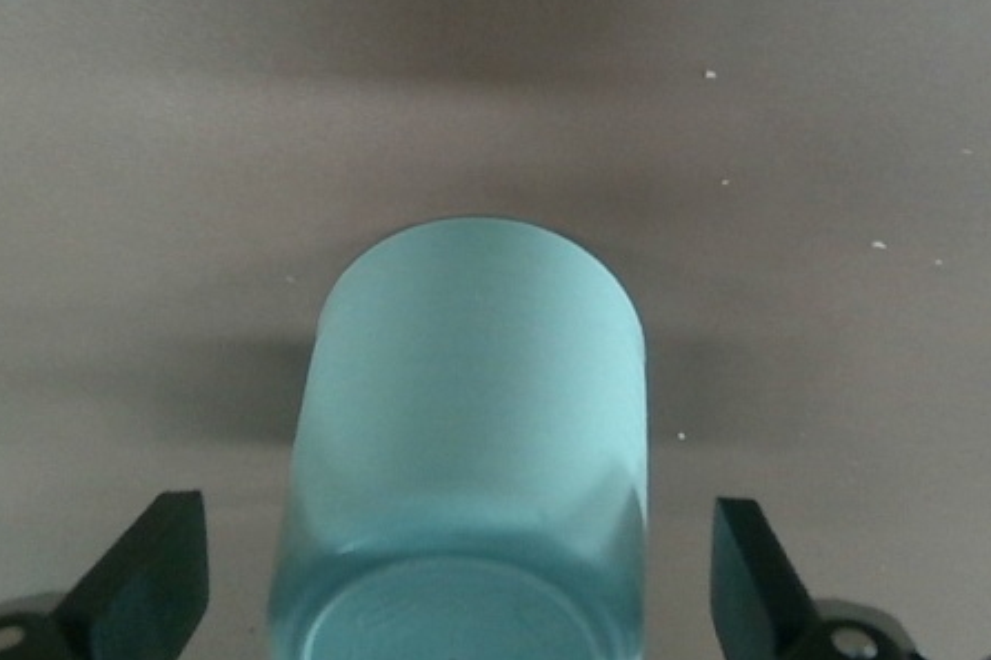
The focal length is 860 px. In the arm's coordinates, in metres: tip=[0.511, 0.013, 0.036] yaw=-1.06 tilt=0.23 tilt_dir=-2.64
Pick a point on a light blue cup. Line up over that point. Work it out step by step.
Light blue cup: pixel (458, 581)
Going straight down, the gripper lands at: (468, 518)
Error right in the image ≈ 0.002 m
Error up in the image ≈ 0.024 m, after correcting for the viewing angle (in raw pixels, the point is below the landing spot)
Image right, in the arm's axes = (cos(yaw), sin(yaw)) = (cos(-1.06), sin(-1.06)) = (0.489, -0.872)
Image up, in the arm's axes = (-sin(yaw), cos(yaw)) = (0.872, 0.489)
Move = error right * image right + error up * image up = 0.002 * (0.489, -0.872) + 0.024 * (0.872, 0.489) = (0.022, 0.010) m
New position = tip + move = (0.511, 0.013) + (0.022, 0.010) = (0.533, 0.023) m
Length of the move = sqrt(0.022^2 + 0.010^2) = 0.024 m
Lined up before the move (within 0.02 m)? 0.024 >= 0.02, so no
